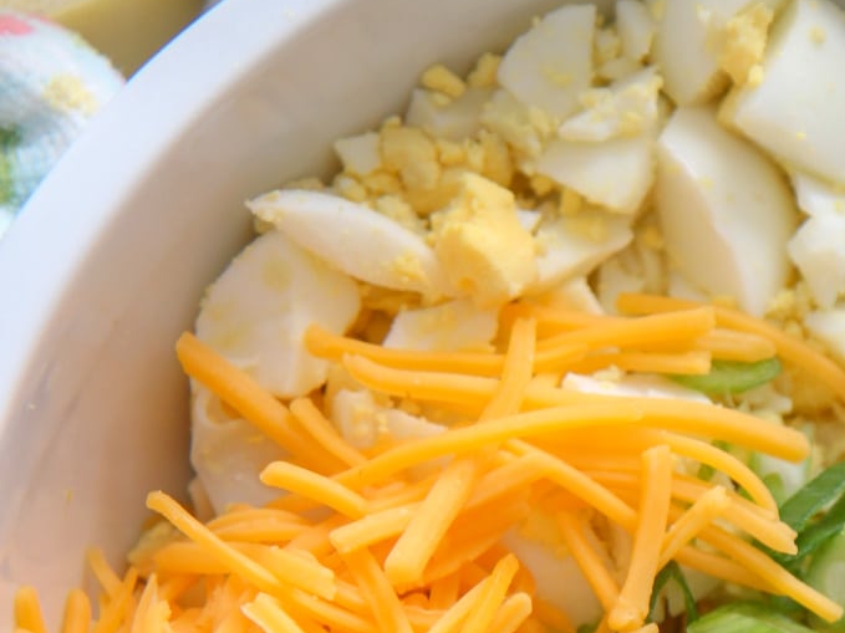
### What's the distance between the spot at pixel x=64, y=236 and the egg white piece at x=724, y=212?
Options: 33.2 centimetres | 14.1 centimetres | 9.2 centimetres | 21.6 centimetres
9.2 centimetres

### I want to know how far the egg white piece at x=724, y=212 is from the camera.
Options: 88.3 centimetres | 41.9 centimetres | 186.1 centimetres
41.9 centimetres

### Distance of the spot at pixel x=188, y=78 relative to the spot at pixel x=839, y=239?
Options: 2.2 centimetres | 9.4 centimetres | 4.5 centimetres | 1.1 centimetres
9.4 centimetres

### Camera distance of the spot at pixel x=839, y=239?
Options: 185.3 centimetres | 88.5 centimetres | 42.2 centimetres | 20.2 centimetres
42.2 centimetres

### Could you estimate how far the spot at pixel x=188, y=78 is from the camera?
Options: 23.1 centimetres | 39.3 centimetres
39.3 centimetres

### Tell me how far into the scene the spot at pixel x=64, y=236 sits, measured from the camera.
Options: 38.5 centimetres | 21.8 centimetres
38.5 centimetres

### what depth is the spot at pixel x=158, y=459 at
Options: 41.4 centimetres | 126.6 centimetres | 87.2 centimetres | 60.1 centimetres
41.4 centimetres

